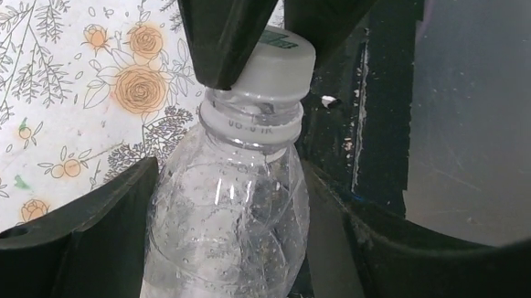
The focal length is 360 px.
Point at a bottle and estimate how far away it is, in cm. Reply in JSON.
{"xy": [229, 213], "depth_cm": 10.7}
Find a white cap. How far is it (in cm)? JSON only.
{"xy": [278, 71], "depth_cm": 9.3}
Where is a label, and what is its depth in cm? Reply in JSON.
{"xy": [271, 38], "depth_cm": 9.9}
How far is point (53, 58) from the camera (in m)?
0.27
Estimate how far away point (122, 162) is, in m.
0.27
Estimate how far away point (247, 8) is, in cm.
7.0
